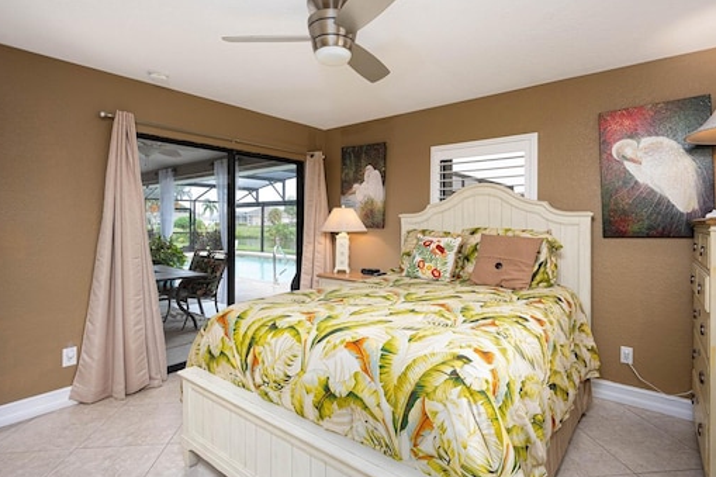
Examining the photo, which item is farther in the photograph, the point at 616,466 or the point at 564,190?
the point at 564,190

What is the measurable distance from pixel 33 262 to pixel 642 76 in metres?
4.41

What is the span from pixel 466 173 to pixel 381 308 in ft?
7.10

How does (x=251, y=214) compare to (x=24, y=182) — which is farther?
(x=251, y=214)

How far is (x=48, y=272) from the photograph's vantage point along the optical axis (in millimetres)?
2791

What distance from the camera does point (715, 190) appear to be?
251cm

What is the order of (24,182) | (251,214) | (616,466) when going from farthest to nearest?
(251,214) > (24,182) > (616,466)

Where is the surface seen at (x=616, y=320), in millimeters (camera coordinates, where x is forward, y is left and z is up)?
(2885, -1895, -593)

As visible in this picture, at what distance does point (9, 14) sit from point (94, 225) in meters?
1.40

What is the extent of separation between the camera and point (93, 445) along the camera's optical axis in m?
2.36

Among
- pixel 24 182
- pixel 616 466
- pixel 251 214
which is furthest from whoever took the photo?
pixel 251 214

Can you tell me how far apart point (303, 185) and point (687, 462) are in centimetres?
394

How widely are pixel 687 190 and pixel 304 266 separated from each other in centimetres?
342

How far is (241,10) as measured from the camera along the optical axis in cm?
214

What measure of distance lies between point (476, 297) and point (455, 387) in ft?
3.64

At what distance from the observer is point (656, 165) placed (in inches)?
106

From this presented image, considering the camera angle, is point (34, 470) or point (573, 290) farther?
point (573, 290)

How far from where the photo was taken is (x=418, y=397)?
1250 mm

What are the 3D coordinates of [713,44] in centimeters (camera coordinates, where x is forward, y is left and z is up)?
(245, -226, 123)

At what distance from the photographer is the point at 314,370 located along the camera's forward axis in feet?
5.04

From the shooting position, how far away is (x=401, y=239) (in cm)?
400

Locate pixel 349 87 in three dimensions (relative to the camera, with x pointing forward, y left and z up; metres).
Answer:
(3.35, 0.07, 1.29)

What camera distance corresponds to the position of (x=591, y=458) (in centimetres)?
218
